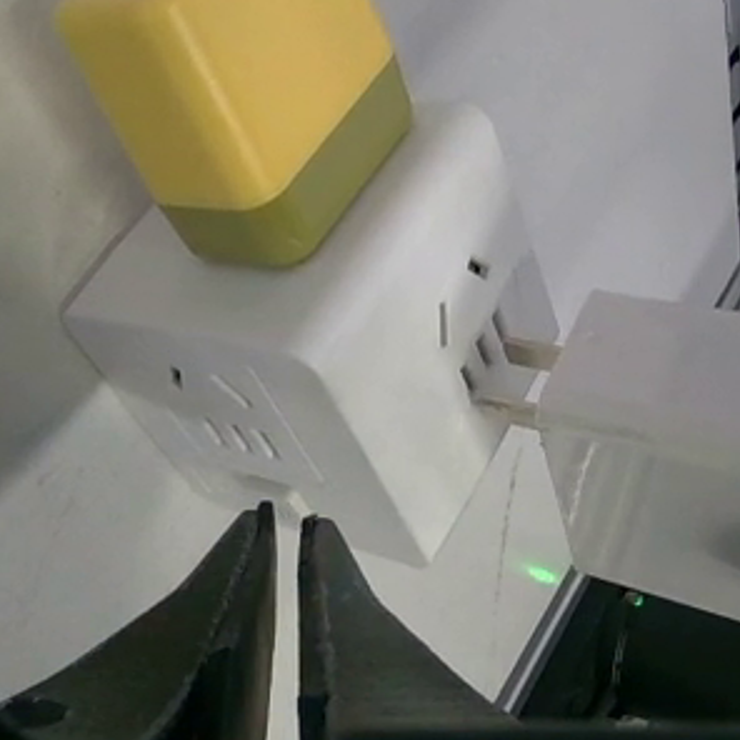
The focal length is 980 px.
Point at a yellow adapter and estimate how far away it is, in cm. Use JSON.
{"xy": [226, 36], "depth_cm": 12.7}
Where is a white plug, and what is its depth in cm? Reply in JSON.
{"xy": [311, 386], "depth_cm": 14.3}
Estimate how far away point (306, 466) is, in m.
0.166
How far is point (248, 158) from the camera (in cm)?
13.5
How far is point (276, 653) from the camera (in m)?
0.092
